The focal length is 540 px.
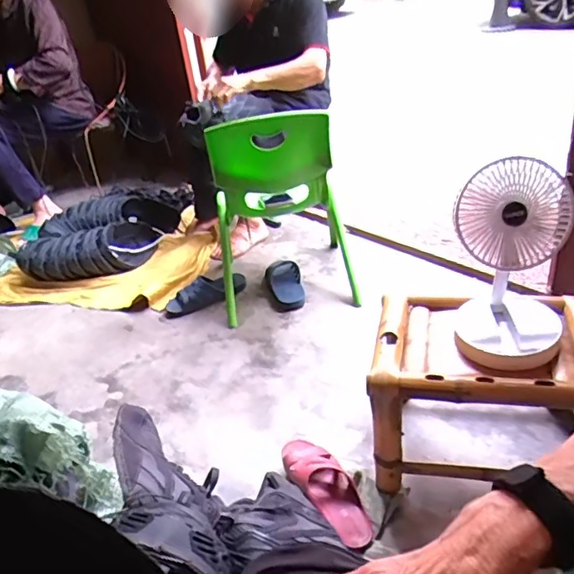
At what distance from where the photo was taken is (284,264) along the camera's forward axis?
1621 millimetres

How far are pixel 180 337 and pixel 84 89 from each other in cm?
134.6

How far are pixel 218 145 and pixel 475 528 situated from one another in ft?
3.648

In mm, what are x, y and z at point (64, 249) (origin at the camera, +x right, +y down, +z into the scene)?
(-717, -122, 1755)

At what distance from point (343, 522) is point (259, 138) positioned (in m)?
0.845

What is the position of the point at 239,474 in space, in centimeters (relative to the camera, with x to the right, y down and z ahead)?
(-9.2, 36.6, 106.2)

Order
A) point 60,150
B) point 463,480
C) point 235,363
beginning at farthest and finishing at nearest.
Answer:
1. point 60,150
2. point 235,363
3. point 463,480

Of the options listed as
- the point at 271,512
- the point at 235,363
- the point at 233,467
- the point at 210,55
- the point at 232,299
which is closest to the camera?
the point at 271,512

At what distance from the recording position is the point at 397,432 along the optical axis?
0.907 metres

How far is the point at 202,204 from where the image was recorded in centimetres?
195.8

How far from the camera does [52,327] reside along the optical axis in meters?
1.612

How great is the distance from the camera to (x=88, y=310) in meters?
1.681

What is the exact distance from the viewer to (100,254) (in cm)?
177.8

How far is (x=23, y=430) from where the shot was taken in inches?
32.64

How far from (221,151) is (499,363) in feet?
2.632

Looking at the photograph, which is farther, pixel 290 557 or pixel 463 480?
pixel 463 480

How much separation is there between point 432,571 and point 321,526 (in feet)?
1.062

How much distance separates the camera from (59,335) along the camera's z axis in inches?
61.70

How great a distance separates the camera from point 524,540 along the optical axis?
1.017ft

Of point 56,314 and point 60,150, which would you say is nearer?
point 56,314

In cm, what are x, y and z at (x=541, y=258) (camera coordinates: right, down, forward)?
(37.7, -4.2, 80.5)

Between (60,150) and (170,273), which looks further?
(60,150)

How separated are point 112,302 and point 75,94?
1010mm
